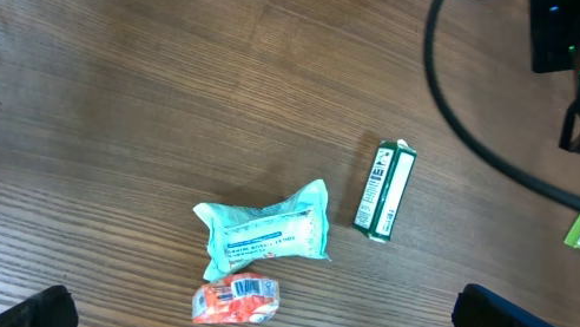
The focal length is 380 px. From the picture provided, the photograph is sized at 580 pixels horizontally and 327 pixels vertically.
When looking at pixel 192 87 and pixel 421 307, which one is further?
pixel 421 307

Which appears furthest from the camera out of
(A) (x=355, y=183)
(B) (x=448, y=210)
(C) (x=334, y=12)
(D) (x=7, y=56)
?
(B) (x=448, y=210)

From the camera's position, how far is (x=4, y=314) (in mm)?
72

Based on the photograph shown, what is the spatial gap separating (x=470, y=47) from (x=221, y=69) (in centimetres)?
28.2

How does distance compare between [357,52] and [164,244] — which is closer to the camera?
[164,244]

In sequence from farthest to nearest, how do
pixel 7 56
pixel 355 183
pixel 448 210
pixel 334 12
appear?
pixel 448 210, pixel 355 183, pixel 334 12, pixel 7 56

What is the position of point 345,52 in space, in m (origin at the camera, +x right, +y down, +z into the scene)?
(0.055, -0.110, 0.388)

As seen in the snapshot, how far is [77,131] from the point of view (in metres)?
0.313

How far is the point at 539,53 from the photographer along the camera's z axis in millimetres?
288

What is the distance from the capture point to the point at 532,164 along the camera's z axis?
0.485m

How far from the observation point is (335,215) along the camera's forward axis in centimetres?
40.1

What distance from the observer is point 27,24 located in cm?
29.4

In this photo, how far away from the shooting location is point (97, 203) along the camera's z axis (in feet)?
1.061

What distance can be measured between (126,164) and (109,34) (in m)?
0.111

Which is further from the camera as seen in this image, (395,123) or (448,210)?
(448,210)

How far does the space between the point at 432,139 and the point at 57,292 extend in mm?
410

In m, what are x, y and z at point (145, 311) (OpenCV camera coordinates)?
(-0.134, 0.137, 0.345)

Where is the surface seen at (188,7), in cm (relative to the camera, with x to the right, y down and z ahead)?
(-9.0, -13.7, 33.4)

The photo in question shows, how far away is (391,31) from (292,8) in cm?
10.9

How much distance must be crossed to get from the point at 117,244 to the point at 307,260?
185 millimetres

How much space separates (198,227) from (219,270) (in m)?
0.046

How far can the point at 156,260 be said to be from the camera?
13.55 inches

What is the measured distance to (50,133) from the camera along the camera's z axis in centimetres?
30.6
